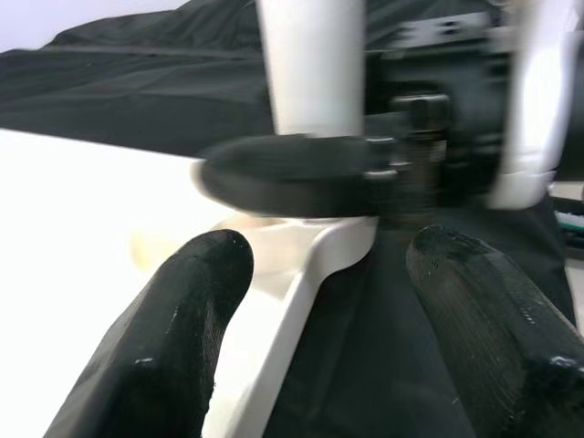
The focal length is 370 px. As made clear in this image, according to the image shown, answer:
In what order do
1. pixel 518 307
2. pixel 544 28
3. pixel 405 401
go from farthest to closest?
1. pixel 405 401
2. pixel 544 28
3. pixel 518 307

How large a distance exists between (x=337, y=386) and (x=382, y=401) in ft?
0.067

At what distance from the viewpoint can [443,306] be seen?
7.9cm

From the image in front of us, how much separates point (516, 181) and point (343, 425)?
0.117 meters

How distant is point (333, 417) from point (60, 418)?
127 mm

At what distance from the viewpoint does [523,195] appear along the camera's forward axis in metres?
0.109

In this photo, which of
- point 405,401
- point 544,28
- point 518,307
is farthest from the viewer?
point 405,401

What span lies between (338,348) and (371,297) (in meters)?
0.033

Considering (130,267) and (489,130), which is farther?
(130,267)

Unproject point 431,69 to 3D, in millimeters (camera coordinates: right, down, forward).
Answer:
(42, -46, 114)

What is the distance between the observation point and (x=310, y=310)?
19.2cm

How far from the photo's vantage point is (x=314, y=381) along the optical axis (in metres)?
0.168

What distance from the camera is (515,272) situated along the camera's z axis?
0.070m

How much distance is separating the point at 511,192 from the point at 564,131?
2.1 cm

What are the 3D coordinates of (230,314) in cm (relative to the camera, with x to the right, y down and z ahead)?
(-1.5, 2.3, 8.9)

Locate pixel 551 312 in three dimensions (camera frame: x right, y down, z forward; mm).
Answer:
(43, 16, 61)

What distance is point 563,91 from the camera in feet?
0.314

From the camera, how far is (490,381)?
63 mm

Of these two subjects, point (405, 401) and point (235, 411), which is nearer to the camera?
point (235, 411)

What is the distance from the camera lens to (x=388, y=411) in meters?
0.156

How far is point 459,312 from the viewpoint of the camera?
7.2 centimetres

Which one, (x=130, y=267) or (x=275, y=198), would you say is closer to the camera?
(x=275, y=198)

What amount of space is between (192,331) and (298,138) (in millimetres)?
72
